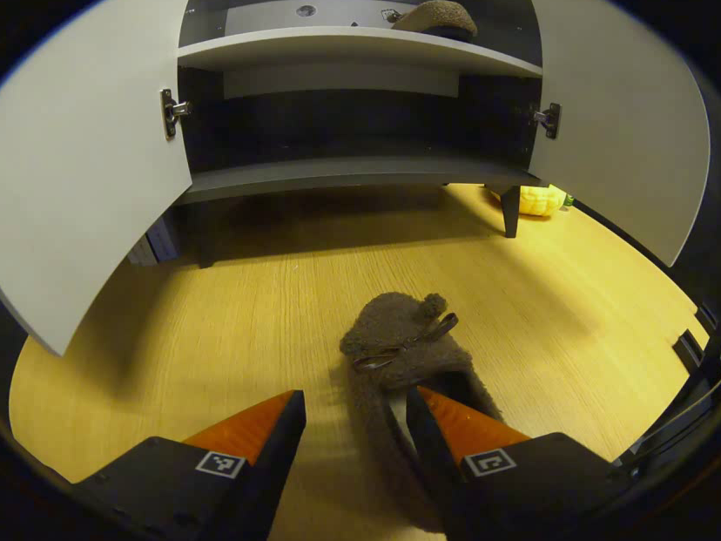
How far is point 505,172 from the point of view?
12.80 inches

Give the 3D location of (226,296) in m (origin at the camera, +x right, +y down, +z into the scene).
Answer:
(-0.159, 0.036, 0.304)

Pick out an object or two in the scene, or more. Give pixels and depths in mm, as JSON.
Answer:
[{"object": "shoe cabinet", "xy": [354, 168], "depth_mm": 304}, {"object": "wooden floor", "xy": [215, 321], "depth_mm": 272}]

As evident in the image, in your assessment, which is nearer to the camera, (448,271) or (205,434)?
(205,434)

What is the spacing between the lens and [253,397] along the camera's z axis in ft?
0.666

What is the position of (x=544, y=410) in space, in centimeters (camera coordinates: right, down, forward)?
(16.5, 14.3, 17.8)

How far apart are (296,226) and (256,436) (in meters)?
0.384

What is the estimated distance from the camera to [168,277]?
0.329 m

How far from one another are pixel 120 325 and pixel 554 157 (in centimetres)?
61.2

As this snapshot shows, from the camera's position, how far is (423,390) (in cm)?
13.6

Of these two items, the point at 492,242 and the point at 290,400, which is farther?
the point at 492,242

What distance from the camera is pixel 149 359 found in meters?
0.219

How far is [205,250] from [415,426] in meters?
0.350

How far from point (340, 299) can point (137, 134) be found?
0.276 metres

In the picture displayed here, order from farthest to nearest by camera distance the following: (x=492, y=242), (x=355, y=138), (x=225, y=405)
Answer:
(x=355, y=138), (x=492, y=242), (x=225, y=405)

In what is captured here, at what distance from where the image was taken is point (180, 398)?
19.0cm

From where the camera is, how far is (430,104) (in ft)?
1.607

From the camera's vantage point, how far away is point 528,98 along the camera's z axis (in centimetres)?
27.5
